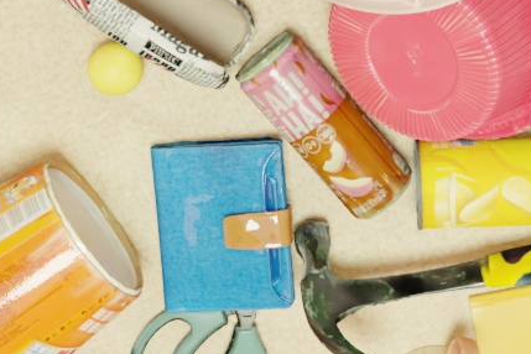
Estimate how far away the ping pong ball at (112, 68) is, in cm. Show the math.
Edge pixels: (86, 68), (144, 68)
True span ≈ 4.2 cm
Apparent span = 144 − 86 = 58 px
Focal length ≈ 1140 px
Depth = focal length × true span / apparent span = 1140 × 4.2 / 58 = 82.6 cm
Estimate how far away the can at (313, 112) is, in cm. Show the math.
Edge pixels: (257, 50), (392, 202)
True span ≈ 15.2 cm
Apparent span = √((392 − 257)² + (202 − 50)²) = 203 px
Depth = focal length × true span / apparent span = 1140 × 15.2 / 203 = 85.4 cm
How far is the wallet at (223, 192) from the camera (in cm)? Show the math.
Edge pixels: (222, 140), (222, 311)
True span ≈ 13.1 cm
Apparent span = 311 − 140 = 171 px
Depth = focal length × true span / apparent span = 1140 × 13.1 / 171 = 87.3 cm
